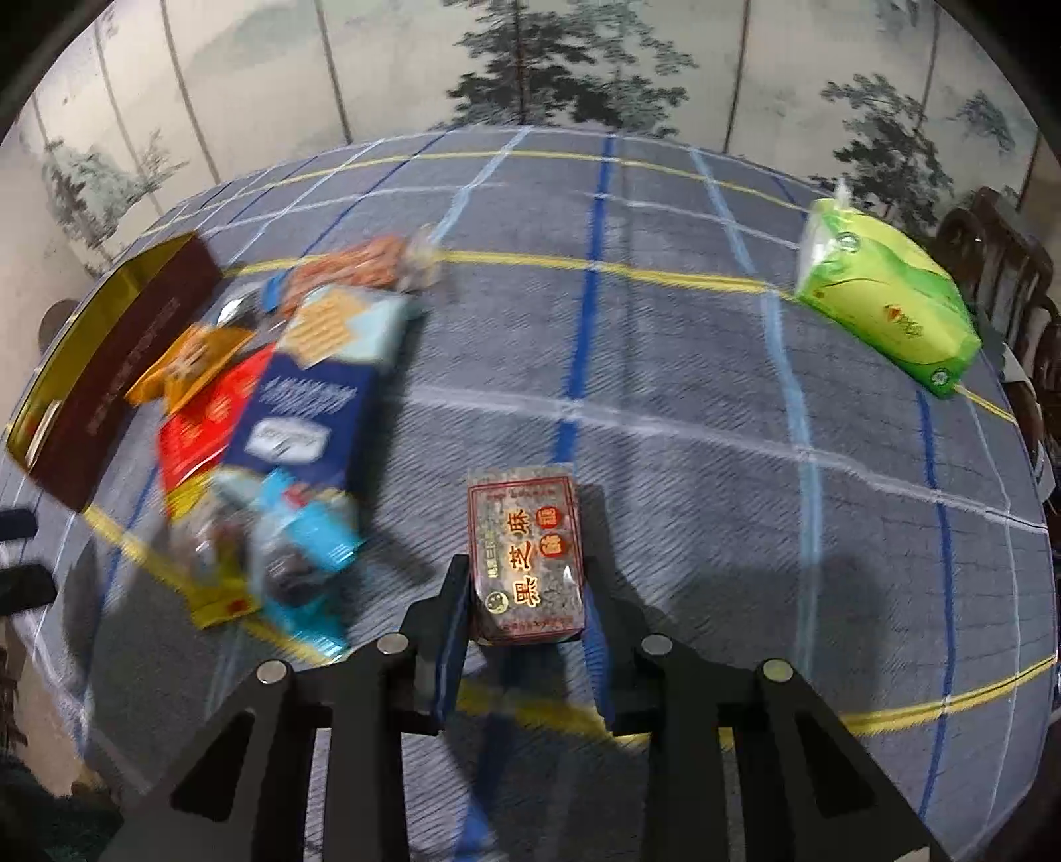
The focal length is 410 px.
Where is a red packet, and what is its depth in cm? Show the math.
Position in the image: (524, 540)
Endpoints: (471, 558), (580, 551)
Size in pixels = √((580 − 471)² + (558 − 551)²) = 109 px
Real size ≈ 3.0 cm
Depth = focal length × real size ÷ size in pixels = 410 × 3.0 ÷ 109 = 11.3 cm
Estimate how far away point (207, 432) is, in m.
0.15
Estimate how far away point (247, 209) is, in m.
0.34
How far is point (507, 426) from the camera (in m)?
0.16
